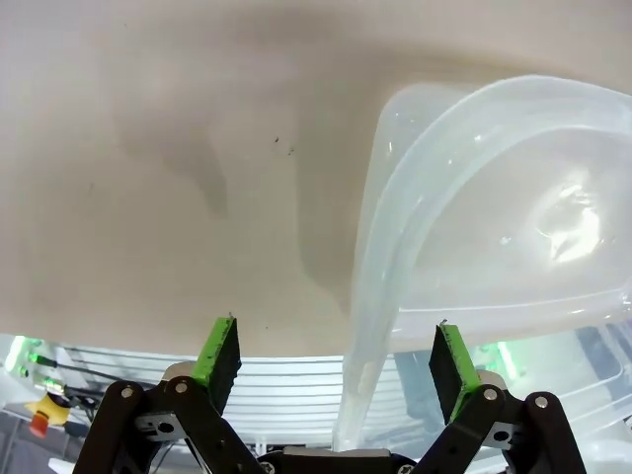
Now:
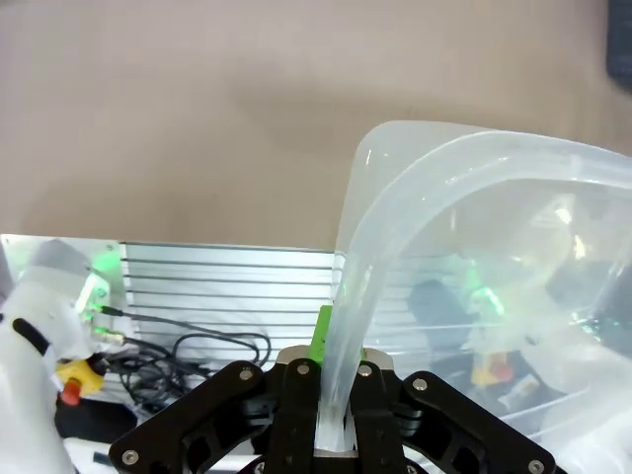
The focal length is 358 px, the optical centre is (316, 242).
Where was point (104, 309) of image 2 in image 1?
[38, 359]
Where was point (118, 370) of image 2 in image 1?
[77, 406]
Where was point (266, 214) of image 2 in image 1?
[100, 319]
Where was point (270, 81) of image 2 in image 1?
[26, 140]
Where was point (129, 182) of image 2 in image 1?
out of view
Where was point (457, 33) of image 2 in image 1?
out of view
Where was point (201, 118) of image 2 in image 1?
out of view
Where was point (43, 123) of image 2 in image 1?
out of view
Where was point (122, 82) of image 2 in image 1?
out of view
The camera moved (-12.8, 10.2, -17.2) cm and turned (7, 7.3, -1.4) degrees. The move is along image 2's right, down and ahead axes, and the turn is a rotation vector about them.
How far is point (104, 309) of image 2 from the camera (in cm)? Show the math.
Same point in image 1: (38, 359)
Lens distortion: too large to triangulate
Depth by eye: about 49.0 cm
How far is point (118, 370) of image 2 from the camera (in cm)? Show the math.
Same point in image 1: (77, 406)
Lens distortion: too large to triangulate
Depth by eye: about 58.2 cm
